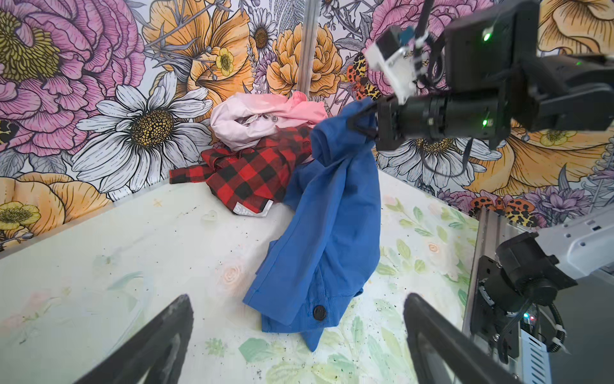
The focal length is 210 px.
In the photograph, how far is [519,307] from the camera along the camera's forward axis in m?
0.40

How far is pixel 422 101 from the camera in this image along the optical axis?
28.3 centimetres

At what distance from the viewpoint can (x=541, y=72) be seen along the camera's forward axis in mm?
209

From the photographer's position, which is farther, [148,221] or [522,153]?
[522,153]

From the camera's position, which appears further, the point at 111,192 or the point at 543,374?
the point at 111,192

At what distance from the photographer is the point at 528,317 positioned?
0.42 m

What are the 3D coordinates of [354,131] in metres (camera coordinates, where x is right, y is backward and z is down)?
(0.098, -0.386, -0.090)

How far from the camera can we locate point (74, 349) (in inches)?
12.20

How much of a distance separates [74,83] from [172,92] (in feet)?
0.57

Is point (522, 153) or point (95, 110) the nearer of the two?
point (95, 110)

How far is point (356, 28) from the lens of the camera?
0.69 meters

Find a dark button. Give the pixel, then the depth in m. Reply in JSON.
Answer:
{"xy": [320, 312], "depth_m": 0.339}

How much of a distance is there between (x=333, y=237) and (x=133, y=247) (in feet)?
1.31

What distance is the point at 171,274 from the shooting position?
0.40 m

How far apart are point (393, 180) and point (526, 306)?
41.2 centimetres

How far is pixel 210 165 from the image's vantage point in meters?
0.59

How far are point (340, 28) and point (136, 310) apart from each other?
875mm

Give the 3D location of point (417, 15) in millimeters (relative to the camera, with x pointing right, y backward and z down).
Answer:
(322, -585, -432)
